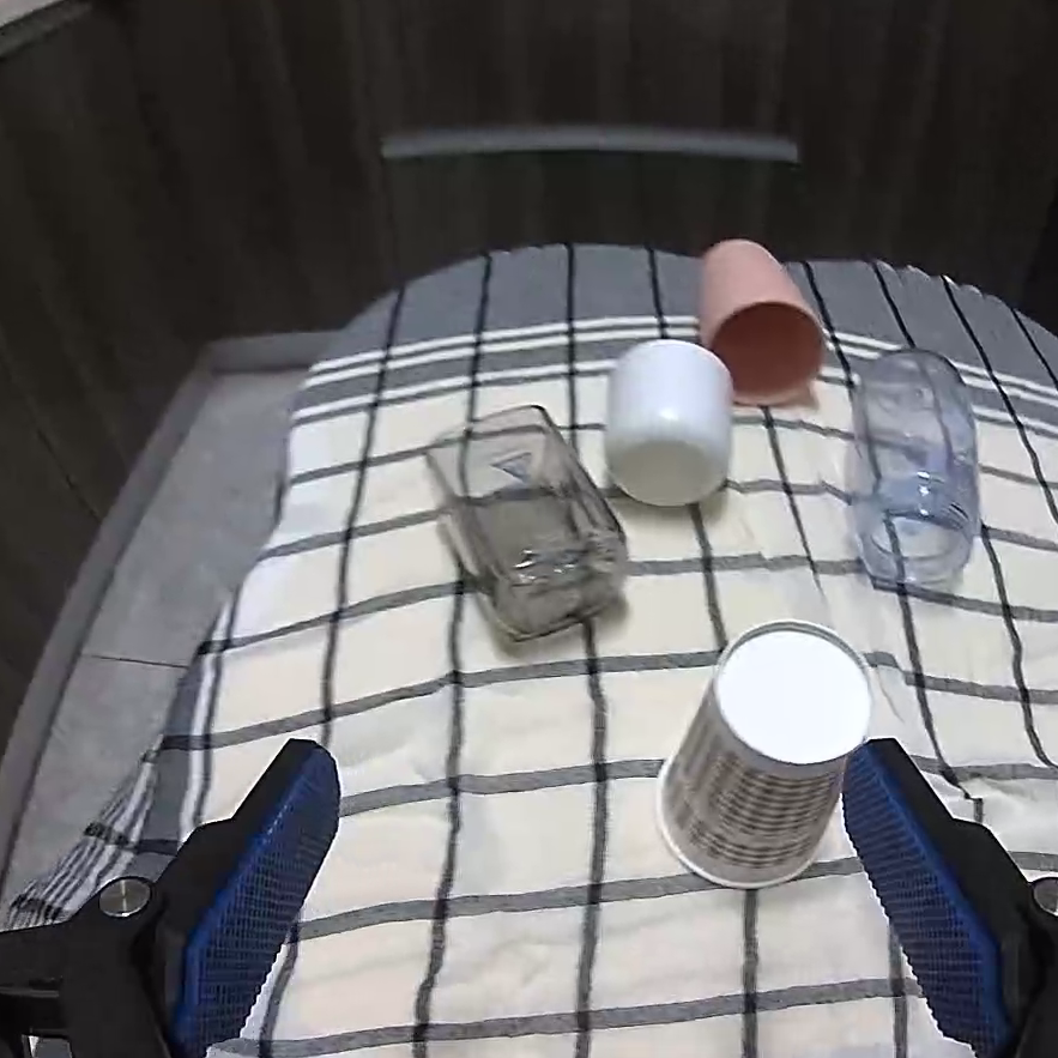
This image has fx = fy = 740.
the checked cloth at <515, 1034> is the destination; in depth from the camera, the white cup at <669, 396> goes closer
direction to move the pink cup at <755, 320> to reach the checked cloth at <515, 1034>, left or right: left
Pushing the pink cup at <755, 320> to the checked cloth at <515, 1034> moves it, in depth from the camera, closer
